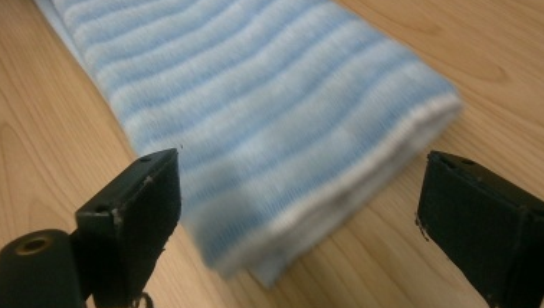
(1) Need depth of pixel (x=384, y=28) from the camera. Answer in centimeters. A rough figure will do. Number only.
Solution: 18
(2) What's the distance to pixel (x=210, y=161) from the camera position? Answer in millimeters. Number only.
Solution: 149
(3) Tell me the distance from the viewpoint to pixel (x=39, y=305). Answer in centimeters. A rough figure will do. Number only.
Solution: 5
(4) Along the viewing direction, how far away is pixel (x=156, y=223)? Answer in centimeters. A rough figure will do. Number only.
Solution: 8
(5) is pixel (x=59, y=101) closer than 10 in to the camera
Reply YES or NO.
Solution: YES
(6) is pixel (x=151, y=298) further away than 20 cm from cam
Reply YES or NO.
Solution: NO
